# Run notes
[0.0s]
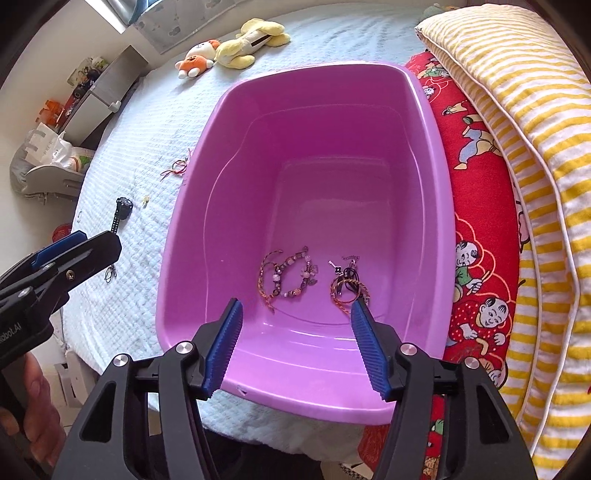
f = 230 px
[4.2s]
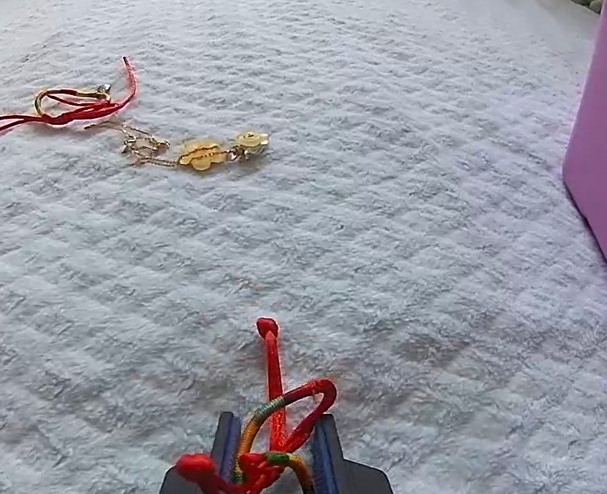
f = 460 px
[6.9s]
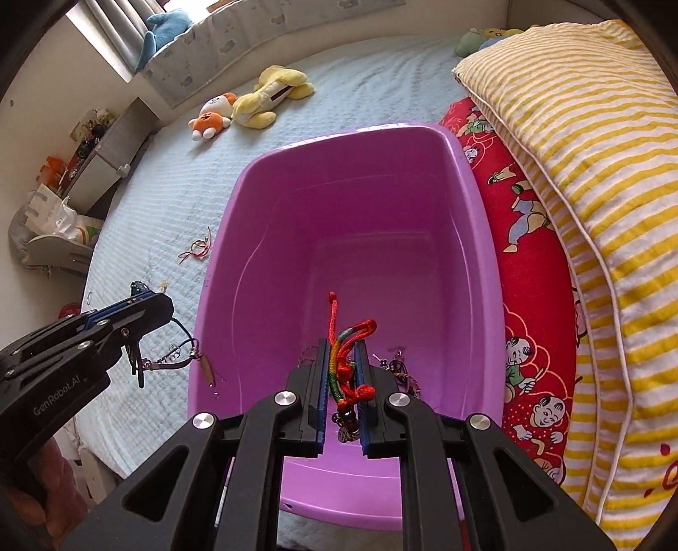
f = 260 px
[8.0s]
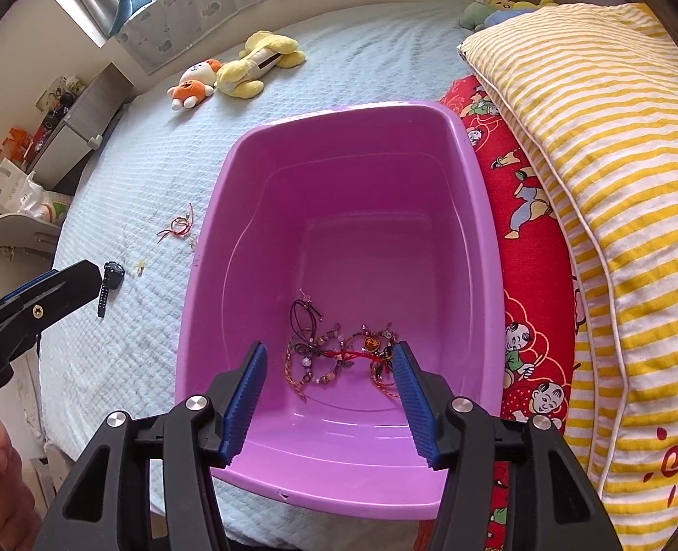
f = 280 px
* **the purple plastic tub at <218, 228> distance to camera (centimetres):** 26
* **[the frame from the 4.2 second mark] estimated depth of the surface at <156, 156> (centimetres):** 20
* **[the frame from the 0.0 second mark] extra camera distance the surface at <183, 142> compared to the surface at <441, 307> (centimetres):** 38
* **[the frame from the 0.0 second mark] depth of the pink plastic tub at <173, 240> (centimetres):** 21
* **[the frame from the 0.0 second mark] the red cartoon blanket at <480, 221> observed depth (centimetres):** 12
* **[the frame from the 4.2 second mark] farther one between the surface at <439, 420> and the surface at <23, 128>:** surface at <23, 128>
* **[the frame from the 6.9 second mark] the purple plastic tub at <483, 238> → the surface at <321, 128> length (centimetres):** 53
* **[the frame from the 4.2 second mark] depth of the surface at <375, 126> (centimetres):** 23
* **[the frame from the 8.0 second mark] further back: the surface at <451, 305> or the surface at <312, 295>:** surface at <312, 295>
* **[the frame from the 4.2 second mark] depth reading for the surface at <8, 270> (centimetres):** 14
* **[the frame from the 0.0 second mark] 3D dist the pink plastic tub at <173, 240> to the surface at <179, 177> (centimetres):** 35
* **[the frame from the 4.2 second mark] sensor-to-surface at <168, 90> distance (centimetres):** 25
